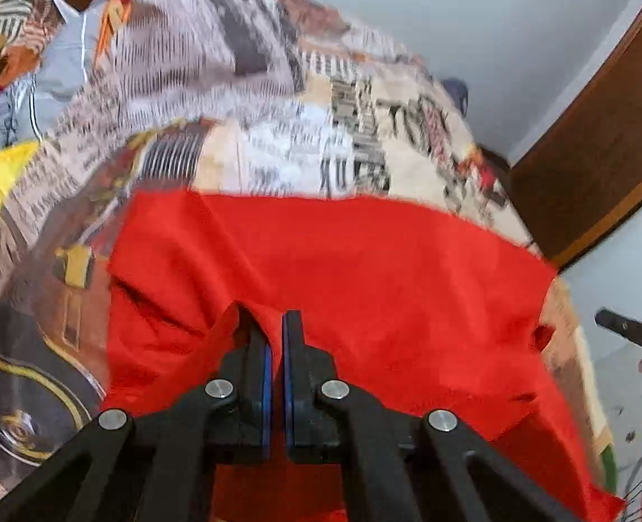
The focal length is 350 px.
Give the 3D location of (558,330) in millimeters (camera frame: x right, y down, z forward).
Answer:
(373, 114, 436)

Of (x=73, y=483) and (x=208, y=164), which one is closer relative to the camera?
(x=73, y=483)

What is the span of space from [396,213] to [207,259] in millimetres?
178

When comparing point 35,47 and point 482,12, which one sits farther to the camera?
point 482,12

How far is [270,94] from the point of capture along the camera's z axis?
45.7cm

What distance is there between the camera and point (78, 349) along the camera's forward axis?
0.185 m

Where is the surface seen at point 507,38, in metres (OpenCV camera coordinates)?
(0.999, -1.083, 1.285)

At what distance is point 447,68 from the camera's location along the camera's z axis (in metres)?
1.441

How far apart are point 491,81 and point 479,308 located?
5.749ft

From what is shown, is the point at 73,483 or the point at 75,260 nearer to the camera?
the point at 73,483

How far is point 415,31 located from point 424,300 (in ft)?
4.823

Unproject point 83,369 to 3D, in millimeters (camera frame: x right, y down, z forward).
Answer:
(-152, 75, 178)

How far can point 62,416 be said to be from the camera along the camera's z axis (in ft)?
0.494

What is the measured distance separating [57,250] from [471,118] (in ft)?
6.709

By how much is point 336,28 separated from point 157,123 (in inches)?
17.27

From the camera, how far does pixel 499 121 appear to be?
1786mm

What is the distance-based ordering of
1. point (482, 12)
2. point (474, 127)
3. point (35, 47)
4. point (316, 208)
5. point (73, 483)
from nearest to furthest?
point (73, 483) → point (316, 208) → point (35, 47) → point (482, 12) → point (474, 127)

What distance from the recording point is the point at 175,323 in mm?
230

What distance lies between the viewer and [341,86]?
50.8cm

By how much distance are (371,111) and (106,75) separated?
38.8 cm

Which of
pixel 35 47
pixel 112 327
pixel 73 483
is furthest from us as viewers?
pixel 35 47

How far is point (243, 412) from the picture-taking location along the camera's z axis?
75mm

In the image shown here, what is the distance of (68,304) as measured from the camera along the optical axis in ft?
0.668
